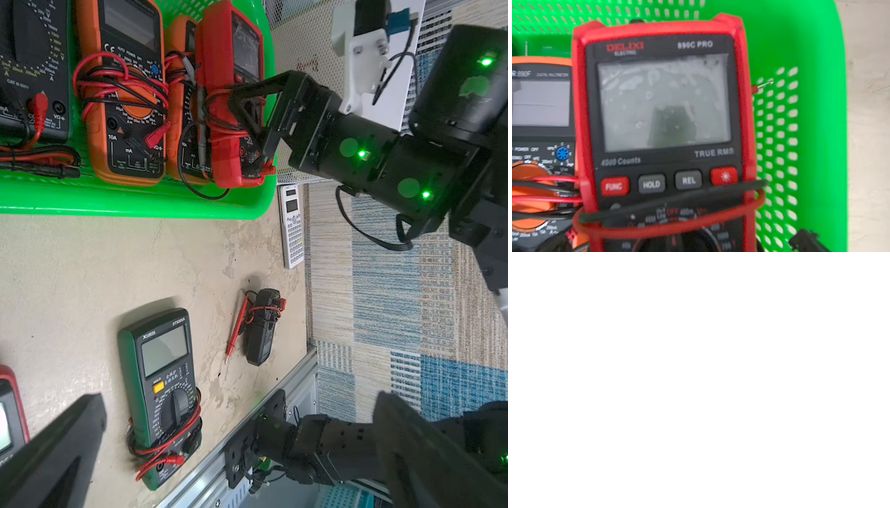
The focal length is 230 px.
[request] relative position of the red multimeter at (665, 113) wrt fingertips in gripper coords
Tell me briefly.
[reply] 0.009 meters to the left, 0.044 meters up and 0.029 meters forward.
